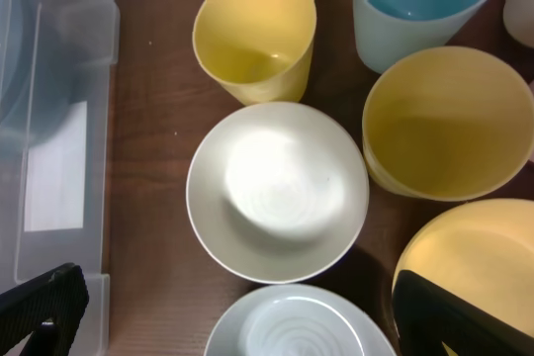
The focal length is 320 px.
Prompt: Should a person facing the camera turn right to look at the yellow bowl at column 480, row 251?
Response: No.

Prompt: Swinging the camera left or right would put the yellow bowl at column 480, row 251 closer to the centre of view. Which is it?
Response: Right.

